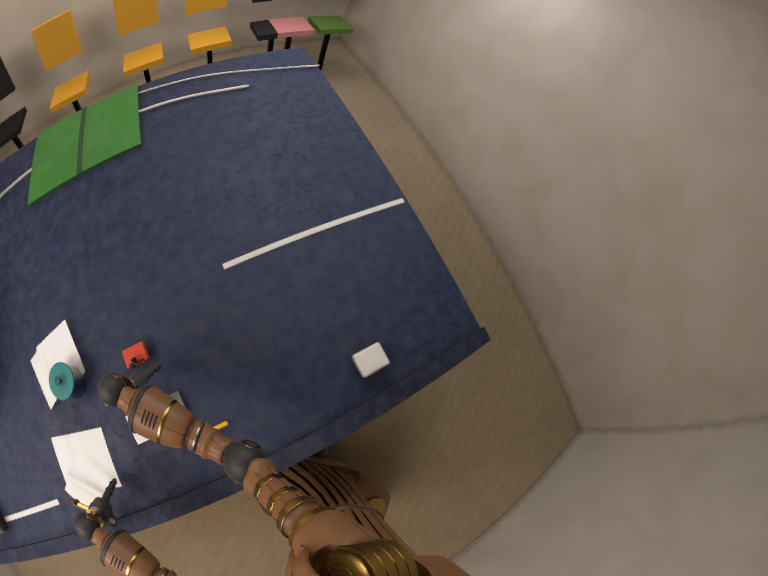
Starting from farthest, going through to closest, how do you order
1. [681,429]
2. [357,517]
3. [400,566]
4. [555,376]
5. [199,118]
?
[555,376] > [681,429] > [199,118] > [357,517] > [400,566]

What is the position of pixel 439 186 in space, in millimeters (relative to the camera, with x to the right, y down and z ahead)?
(433, -792, 2313)

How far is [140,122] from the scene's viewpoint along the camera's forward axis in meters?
0.936

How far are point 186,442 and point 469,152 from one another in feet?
7.594

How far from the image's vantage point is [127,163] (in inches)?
34.52

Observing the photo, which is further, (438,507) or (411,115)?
(411,115)

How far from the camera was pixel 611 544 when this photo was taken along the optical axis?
898 millimetres

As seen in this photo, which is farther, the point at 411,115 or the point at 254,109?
the point at 411,115

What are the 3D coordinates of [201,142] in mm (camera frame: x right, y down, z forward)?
(-737, -587, 1010)

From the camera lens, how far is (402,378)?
1.001 m

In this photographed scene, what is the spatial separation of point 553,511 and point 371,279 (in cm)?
190.1

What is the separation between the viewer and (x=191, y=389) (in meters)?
0.774

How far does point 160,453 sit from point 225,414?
0.266m

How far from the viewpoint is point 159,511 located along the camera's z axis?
0.589m

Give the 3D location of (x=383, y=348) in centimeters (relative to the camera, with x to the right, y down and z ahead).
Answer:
(-0.2, 20.0, 101.2)

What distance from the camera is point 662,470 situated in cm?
108.6

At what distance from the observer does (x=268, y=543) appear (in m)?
1.216

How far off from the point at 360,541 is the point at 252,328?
71.7 cm

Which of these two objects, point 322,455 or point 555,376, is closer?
point 322,455

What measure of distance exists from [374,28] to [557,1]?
180.3 cm

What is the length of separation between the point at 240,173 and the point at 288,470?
123.2cm

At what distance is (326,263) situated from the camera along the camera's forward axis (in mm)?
1036

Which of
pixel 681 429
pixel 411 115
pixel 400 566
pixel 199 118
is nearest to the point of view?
pixel 400 566
